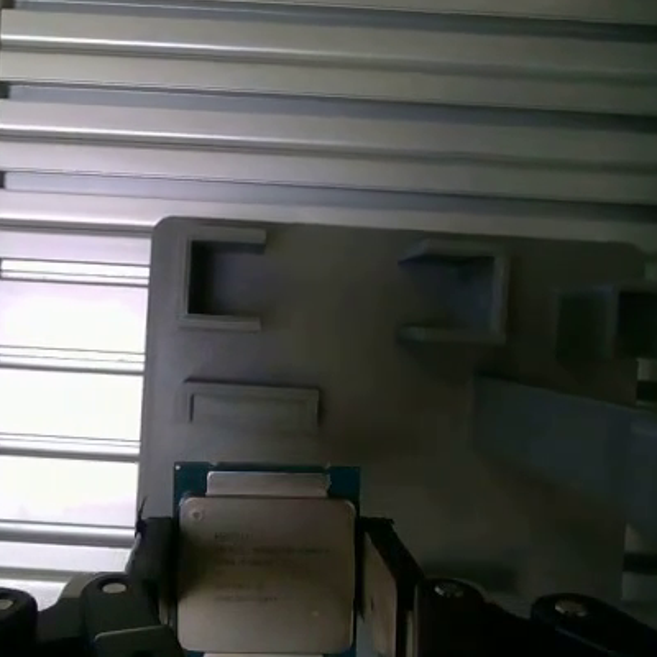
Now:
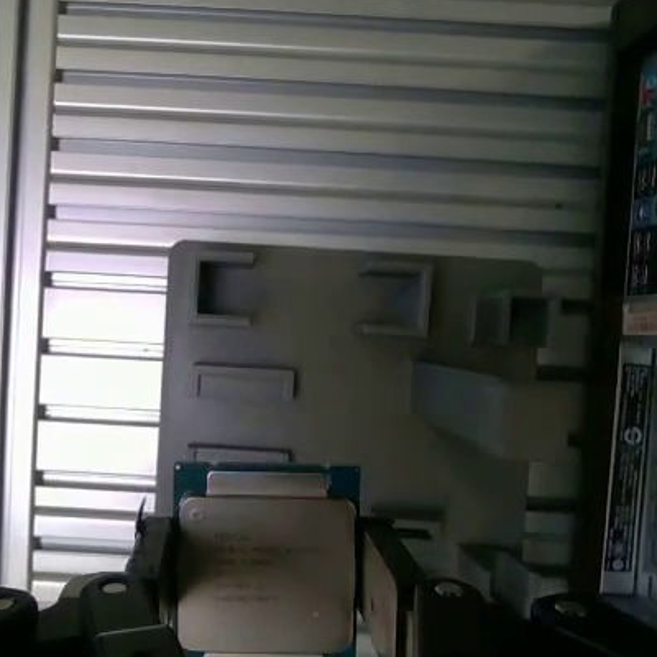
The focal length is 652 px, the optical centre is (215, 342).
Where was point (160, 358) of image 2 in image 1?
[140, 372]
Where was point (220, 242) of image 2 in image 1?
[221, 218]
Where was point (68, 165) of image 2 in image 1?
[19, 118]
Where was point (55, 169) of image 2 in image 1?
[2, 124]
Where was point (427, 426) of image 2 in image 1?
[493, 461]
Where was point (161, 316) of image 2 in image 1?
[142, 316]
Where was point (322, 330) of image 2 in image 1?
[355, 335]
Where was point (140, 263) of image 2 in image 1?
[114, 247]
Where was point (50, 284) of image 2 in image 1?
out of view
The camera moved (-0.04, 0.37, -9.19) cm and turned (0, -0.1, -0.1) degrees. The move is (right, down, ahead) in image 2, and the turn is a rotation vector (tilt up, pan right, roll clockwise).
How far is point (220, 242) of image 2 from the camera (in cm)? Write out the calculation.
Same point in image 1: (221, 218)
Lens distortion: small
Without the rotation = (221, 218) rotated by (0, 0.1, 0.1) degrees = (222, 218)
Shift in y = 218 − 242 = -24 px
Pixels from centre = 218 − 342 = -124 px
Depth = (focal length × move down − pixels from centre × move ahead) / shift = (652 × 0.37 − (-124) × (-9.19)) / (-24) = (241.24 − 1139.56) / (-24) = -898.32 / (-24) = 37.4 cm
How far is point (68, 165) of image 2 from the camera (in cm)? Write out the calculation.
Same point in image 1: (19, 118)
Lens distortion: small
Without the rotation = (19, 118) rotated by (0, 0.1, 0.1) degrees = (21, 118)
Shift in x = 21 − 68 = -47 px
Pixels from centre = 21 − 215 = -194 px
Depth = (focal length × move right − pixels from centre × move ahead) / shift = (652 × (-0.04) − (-194) × (-9.19)) / (-47) = (-26.08 − 1782.86) / (-47) = -1808.94 / (-47) = 38.5 cm
